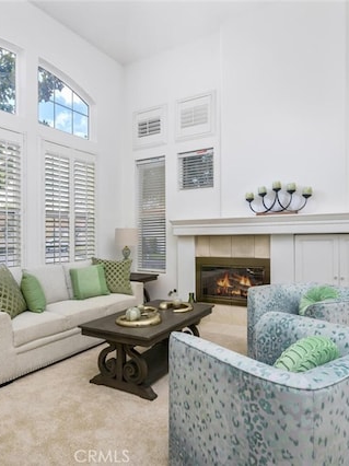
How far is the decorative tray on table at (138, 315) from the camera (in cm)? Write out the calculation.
Edges: (115, 320), (161, 318)
Actual size: about 38.1 cm
Apparent size = sqrt((161 - 115)^2 + (320 - 318)^2) = 46 px
Focal length: about 330 px
Depth = focal length * actual size / apparent size = 330 * 38.1 / 46 = 273.3 cm
